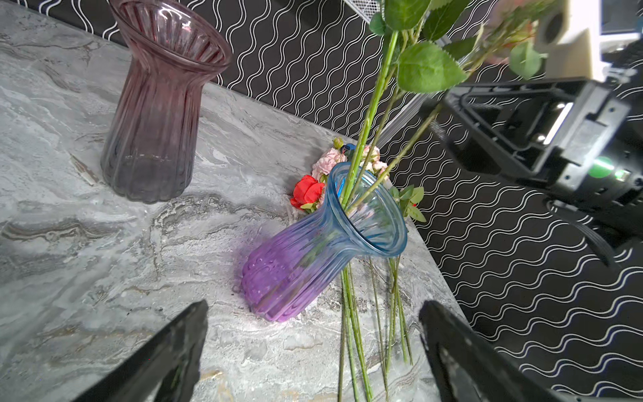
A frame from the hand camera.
If the box drawn around the red rose at column 309, row 189 is expanded until it covers the maroon vase at column 135, row 161 too, which vertical edge of the box stays where it was, the left or right one?
a) left b) right
-> b) right
If the photo were cut along a vertical line running between the maroon vase at column 135, row 161 and the red rose at column 309, row 189, which piece would hold the red rose at column 309, row 189, the right or left one?
a) left b) right
-> b) right
Which direction should the maroon vase at column 135, row 161 be pushed, away from the camera or toward the camera, so it ends up the same distance from the lens as the red rose at column 309, row 189?
a) away from the camera b) toward the camera
-> a) away from the camera
